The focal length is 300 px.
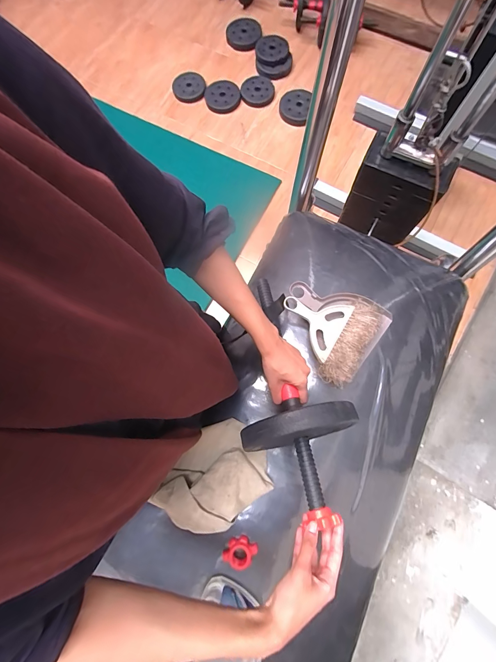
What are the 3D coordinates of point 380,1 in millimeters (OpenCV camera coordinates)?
(735, -1819, 1611)

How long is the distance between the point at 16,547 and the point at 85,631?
8.08 inches

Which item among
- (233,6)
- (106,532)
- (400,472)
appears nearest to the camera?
(106,532)

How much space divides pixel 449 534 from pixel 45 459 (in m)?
1.31

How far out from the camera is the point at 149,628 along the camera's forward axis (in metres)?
0.29

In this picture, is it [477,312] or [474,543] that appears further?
[477,312]

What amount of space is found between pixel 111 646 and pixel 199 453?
0.868ft

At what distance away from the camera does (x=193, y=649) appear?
29.7 centimetres

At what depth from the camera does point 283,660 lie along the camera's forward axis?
18.77 inches

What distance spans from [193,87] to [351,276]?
1459mm

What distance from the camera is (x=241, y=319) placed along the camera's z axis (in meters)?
0.43

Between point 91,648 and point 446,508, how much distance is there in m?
1.15

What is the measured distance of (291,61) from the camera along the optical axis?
146.8 cm

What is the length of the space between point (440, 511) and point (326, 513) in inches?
35.62

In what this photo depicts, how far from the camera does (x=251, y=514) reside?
1.636 ft

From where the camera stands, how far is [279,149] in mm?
1425

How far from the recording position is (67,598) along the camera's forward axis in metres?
0.26

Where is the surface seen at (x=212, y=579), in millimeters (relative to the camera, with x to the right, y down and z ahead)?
(-53, 380, 471)

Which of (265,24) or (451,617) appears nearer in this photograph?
(451,617)

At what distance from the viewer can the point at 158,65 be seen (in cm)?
155.6

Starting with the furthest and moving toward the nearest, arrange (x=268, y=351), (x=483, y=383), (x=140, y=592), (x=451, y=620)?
1. (x=483, y=383)
2. (x=451, y=620)
3. (x=268, y=351)
4. (x=140, y=592)

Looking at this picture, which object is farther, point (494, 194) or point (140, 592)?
point (494, 194)

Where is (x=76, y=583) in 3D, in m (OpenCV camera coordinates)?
(-0.146, 0.215, 0.265)
